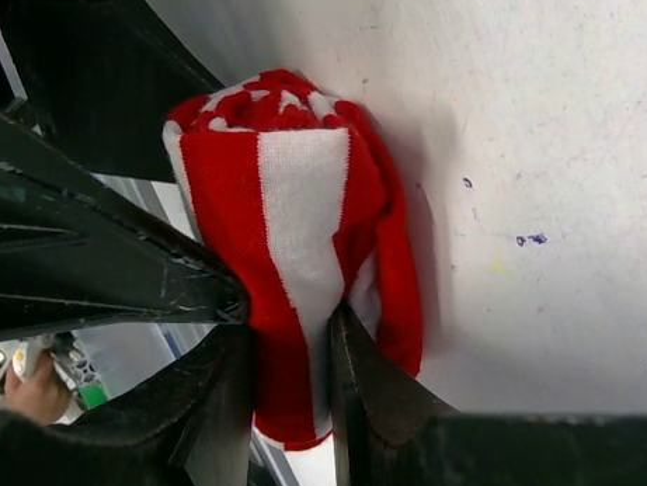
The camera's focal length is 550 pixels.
Give me the depth of the spot at (338, 284). (Unit: cm) Answer: 11.8
Say how far the spot at (265, 146) is from the spot at (594, 200). (Unit: cm) Answer: 5.6
Please identify which of the spot at (594, 200) and the spot at (249, 6) is nearest the camera. Answer: spot at (594, 200)
Using depth, how far is the spot at (302, 92) from the spot at (379, 76), in cm? Answer: 1.8
